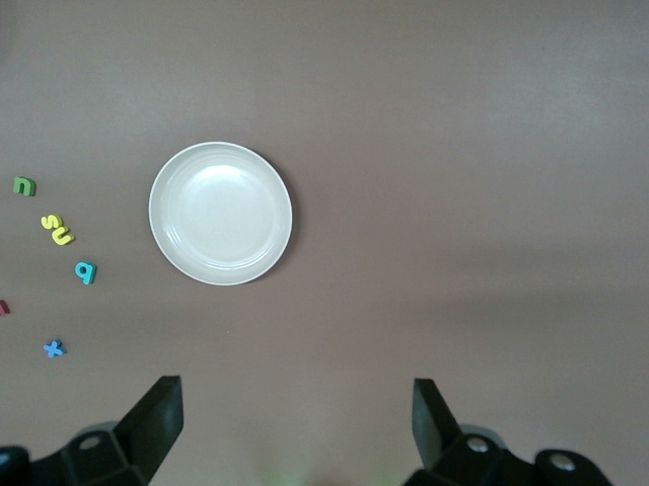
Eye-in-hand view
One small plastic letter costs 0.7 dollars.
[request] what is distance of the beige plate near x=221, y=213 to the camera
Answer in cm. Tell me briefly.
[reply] From where the picture was taken, the beige plate near x=221, y=213 is about 55.4 cm away.
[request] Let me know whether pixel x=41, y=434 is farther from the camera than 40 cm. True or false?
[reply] True
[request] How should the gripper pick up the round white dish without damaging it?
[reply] Grip it gently by the rim and keep it level, since it could chip or break if dropped.
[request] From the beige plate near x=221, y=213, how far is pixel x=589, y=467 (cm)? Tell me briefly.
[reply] From the beige plate near x=221, y=213 to pixel x=589, y=467 it is 51.6 cm.
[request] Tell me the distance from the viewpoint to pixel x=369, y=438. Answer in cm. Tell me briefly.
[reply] Pixel x=369, y=438 is at a depth of 62.7 cm.
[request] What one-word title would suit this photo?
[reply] Tabletop
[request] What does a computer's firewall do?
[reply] A firewall monitors network traffic and blocks connections that its rules don't allow.
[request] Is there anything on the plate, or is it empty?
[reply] The plate is empty.
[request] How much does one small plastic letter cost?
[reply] One small plastic letter costs 0.7 dollars.
